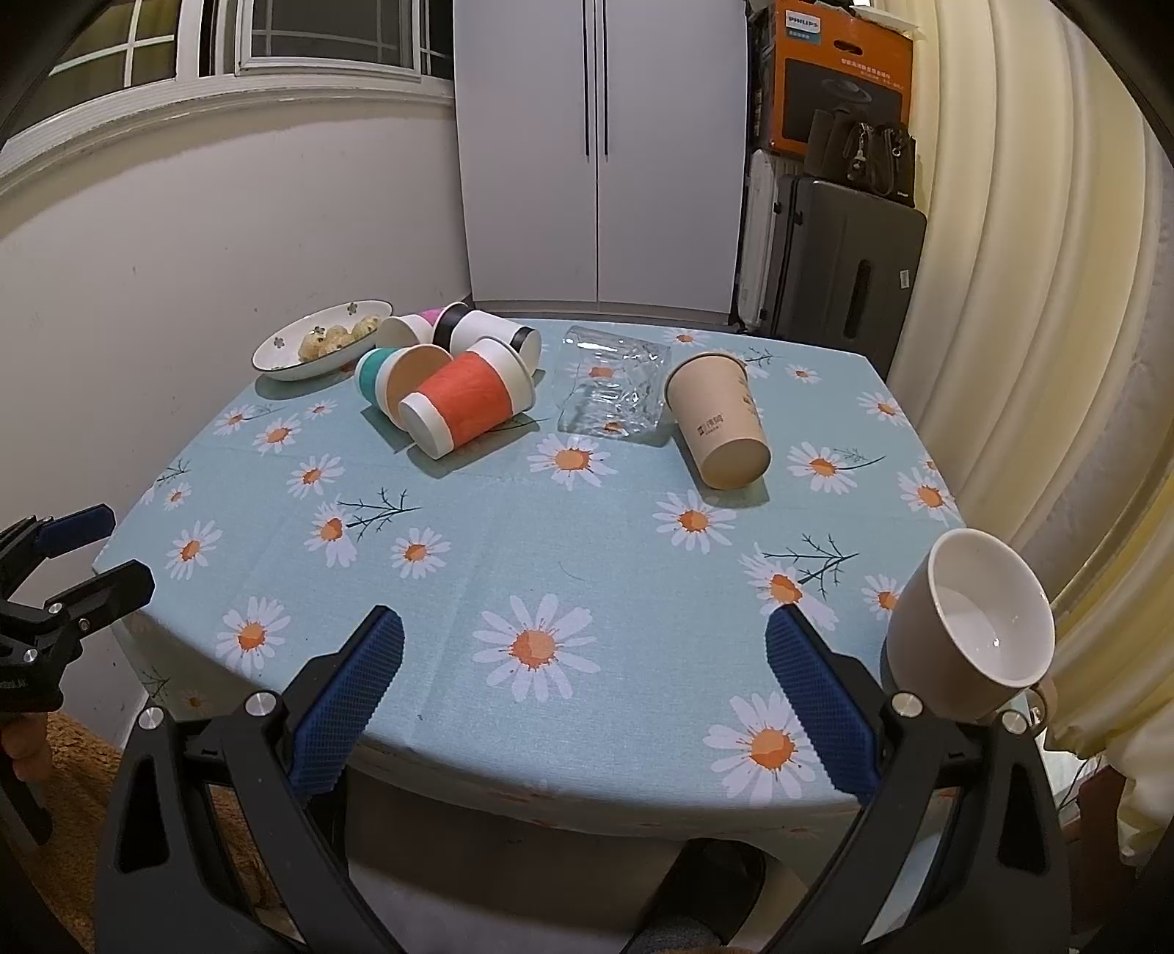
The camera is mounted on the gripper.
- After rotating the picture a whole turn, is the brown paper cup @ x=706, y=389 on the right or left of the orange-sleeved paper cup @ x=486, y=385?
- Right
- With x increasing rightward, is the step dx from the dark suitcase @ x=845, y=253 to the image centre positive?
- No
- Tap the brown paper cup @ x=706, y=389 on its right side, camera view. Does the brown paper cup @ x=706, y=389 end up farther or closer, relative to the orange-sleeved paper cup @ x=486, y=385?
- Closer
